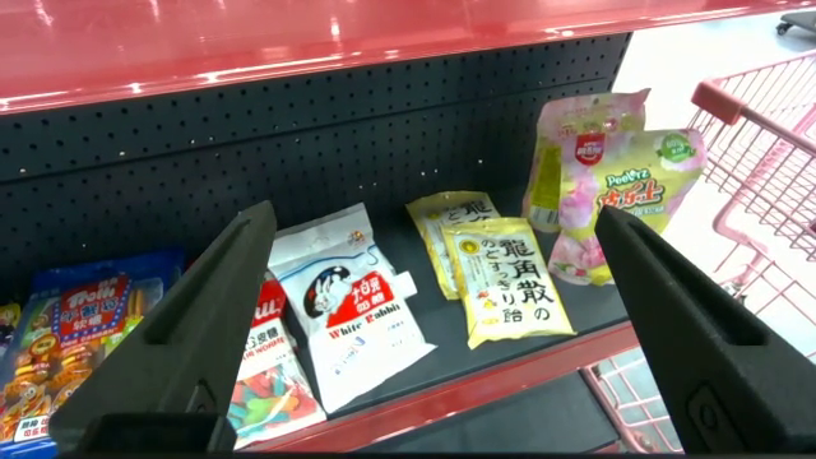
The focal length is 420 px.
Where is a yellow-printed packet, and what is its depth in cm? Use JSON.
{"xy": [514, 307], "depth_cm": 51.7}
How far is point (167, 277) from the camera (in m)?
0.53
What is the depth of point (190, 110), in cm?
47.3
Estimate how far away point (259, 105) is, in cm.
49.6
